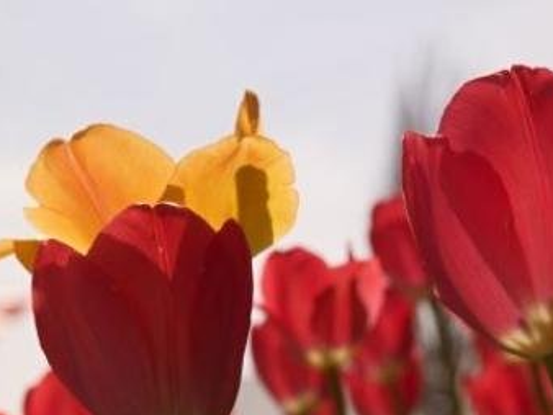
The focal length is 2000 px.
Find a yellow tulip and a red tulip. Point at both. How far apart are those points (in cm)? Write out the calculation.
Yellow tulip: at (151, 180), depth: about 52.9 cm
Red tulip: at (521, 208), depth: about 50.9 cm
Gap in the image plane: about 9.6 cm
Depth gap = 52.9 - 50.9 = 2.0 cm
Distance = sqrt(gap in the image plane^2 + depth gap^2) = sqrt(9.6^2 + 2.0^2) = 9.8 cm
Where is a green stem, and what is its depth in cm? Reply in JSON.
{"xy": [454, 389], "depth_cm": 87.1}
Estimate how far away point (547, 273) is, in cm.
51.2
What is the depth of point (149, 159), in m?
0.529
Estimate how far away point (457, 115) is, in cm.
50.8
